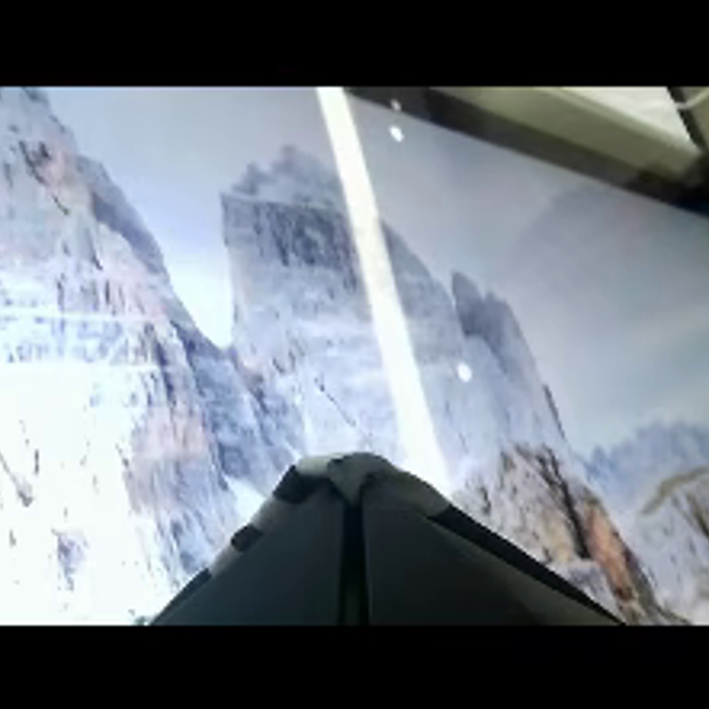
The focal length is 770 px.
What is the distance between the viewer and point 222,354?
0.435m

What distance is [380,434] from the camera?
1.550ft

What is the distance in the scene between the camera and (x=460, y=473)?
49.4cm

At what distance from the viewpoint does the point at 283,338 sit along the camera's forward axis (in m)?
0.467

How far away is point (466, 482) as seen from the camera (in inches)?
19.44
